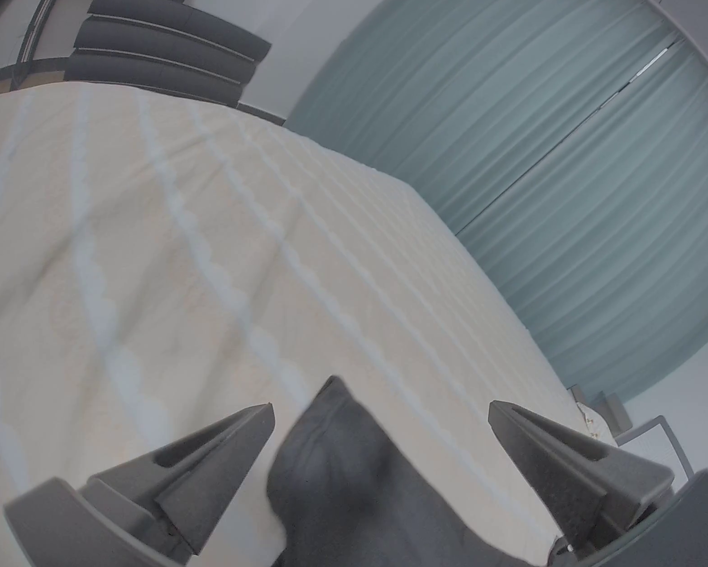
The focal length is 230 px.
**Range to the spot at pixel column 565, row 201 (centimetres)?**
91.6cm

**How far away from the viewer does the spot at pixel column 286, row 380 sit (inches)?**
5.3in

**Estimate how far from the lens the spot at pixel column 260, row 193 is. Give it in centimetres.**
24.1cm

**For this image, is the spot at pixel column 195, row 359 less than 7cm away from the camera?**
no

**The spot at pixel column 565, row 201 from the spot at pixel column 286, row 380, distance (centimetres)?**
148.6cm

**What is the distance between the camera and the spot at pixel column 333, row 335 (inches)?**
7.1in

